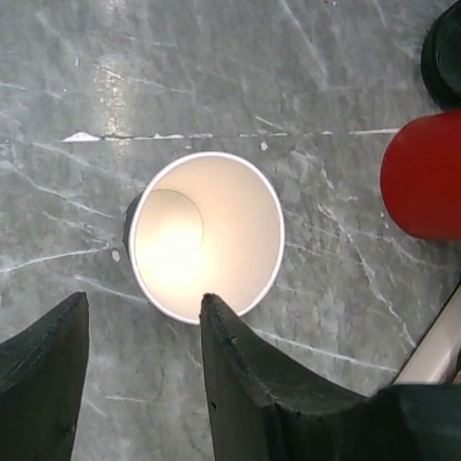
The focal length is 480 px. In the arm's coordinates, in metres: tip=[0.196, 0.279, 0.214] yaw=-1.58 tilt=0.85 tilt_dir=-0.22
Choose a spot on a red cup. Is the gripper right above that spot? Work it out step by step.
Red cup: pixel (460, 171)
Going straight down, the gripper lands at: (91, 256)
Error right in the picture ~ 0.245 m
Error up in the picture ~ 0.060 m
Picture right, in the arm's axes = (cos(yaw), sin(yaw)) = (cos(-1.58), sin(-1.58)) = (-0.009, -1.000)
Picture up, in the arm's axes = (-sin(yaw), cos(yaw)) = (1.000, -0.009)
Move = error right * picture right + error up * picture up = 0.245 * (-0.009, -1.000) + 0.060 * (1.000, -0.009) = (0.058, -0.246) m
Goal = tip + move = (0.196, 0.279) + (0.058, -0.246) = (0.254, 0.033) m
Length of the move = sqrt(0.058**2 + (-0.246)**2) = 0.253 m
Lined up (within 0.02 m)? 0.253 >= 0.02, so no
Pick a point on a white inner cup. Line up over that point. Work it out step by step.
White inner cup: pixel (207, 228)
Going straight down, the gripper lands at: (91, 256)
Error right in the picture ~ 0.085 m
Error up in the picture ~ 0.021 m
Picture right, in the arm's axes = (cos(yaw), sin(yaw)) = (cos(-1.58), sin(-1.58)) = (-0.009, -1.000)
Picture up, in the arm's axes = (-sin(yaw), cos(yaw)) = (1.000, -0.009)
Move = error right * picture right + error up * picture up = 0.085 * (-0.009, -1.000) + 0.021 * (1.000, -0.009) = (0.020, -0.085) m
Goal = tip + move = (0.196, 0.279) + (0.020, -0.085) = (0.216, 0.194) m
Length of the move = sqrt(0.020**2 + (-0.085)**2) = 0.087 m
Lined up already (within 0.02 m)? 0.087 >= 0.02, so no
